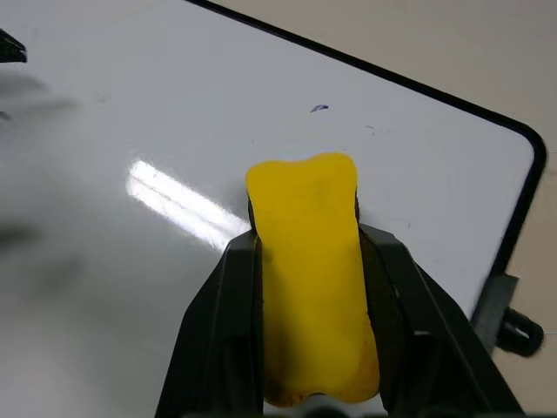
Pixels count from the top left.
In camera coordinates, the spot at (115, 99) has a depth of 15.9 cm.
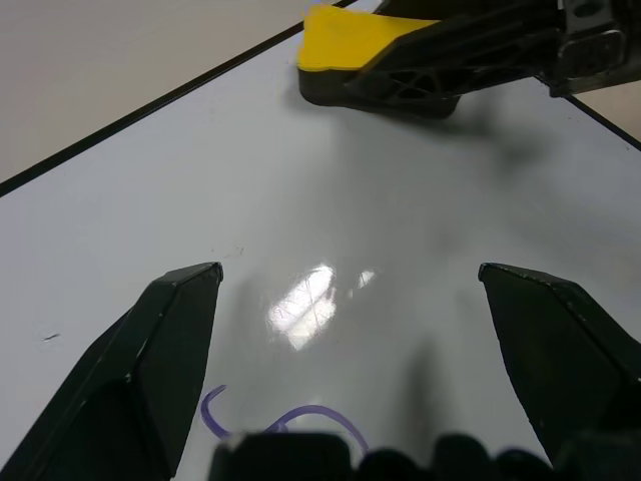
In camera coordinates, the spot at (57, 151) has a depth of 14.1 cm.
